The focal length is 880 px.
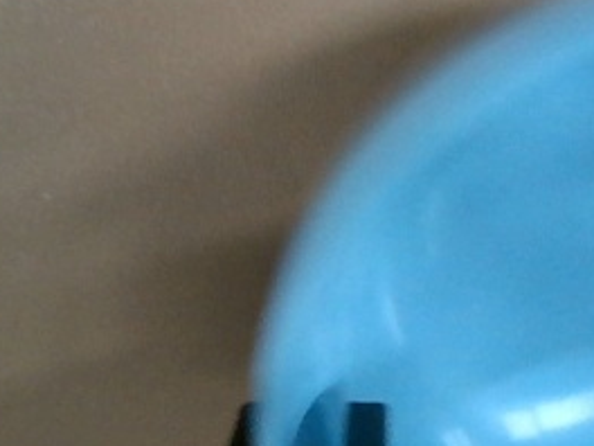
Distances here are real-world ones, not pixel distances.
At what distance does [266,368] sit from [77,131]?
61mm

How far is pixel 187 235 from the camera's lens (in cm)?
17.5

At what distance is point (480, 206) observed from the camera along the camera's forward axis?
163 millimetres

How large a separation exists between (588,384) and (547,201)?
41mm

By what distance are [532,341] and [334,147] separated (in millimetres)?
55

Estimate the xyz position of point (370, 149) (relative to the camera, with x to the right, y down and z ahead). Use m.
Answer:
(0.014, -0.014, 0.162)

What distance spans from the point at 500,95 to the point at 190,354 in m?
0.082

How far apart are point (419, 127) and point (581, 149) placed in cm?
3.3

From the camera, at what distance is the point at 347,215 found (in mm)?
158

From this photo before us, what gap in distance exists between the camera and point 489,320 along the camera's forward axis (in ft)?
0.562

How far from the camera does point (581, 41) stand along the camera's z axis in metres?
0.149

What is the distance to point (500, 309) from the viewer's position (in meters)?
0.171

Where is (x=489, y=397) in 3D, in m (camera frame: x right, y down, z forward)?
(0.039, 0.034, 0.176)

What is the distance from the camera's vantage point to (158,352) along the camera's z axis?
18.4 cm

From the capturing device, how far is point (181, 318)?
0.182m

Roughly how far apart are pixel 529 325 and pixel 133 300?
0.079 m

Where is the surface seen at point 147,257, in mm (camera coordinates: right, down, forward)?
(-29, 6, 176)

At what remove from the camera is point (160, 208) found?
173mm
